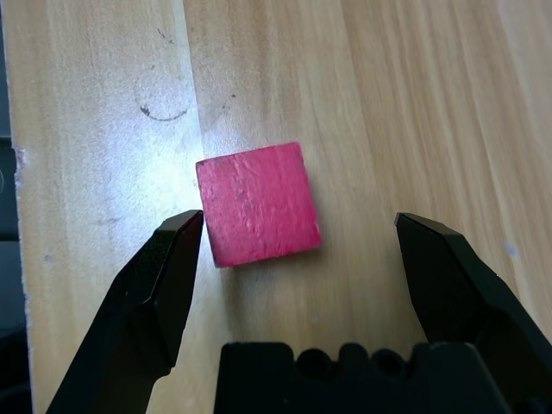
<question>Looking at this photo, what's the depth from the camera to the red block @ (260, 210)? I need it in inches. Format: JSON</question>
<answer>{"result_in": 4.6}</answer>
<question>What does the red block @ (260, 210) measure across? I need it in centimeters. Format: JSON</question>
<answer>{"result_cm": 3.7}</answer>
